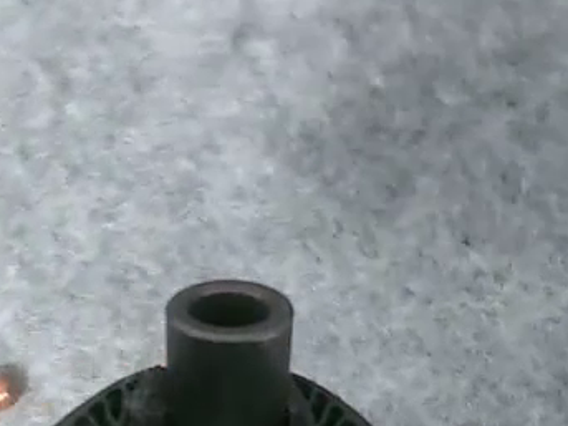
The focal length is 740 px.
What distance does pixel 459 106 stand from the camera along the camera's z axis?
7.97 inches

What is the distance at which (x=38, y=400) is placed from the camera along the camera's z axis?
0.21 metres

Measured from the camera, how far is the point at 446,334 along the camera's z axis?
0.20m

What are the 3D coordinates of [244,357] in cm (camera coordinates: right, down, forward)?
(-0.6, 2.1, 10.8)

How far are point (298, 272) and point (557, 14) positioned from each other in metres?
0.10

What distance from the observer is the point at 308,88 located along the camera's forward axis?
8.14 inches

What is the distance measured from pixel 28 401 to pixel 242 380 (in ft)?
0.41

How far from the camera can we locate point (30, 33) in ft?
0.71

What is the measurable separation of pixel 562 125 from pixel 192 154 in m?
0.10

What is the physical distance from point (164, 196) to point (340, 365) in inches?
2.67

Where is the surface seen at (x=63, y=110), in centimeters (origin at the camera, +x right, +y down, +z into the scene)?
(-6.2, -2.9, 21.4)

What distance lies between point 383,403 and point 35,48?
0.14 metres

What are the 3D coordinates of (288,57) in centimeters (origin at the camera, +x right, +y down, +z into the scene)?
(0.1, -4.2, 20.8)

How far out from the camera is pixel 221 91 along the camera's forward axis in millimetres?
209

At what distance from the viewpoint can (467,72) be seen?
20.3cm

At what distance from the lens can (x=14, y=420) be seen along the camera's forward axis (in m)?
0.21

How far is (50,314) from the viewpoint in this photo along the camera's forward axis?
0.21 metres

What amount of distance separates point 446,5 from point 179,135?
79mm
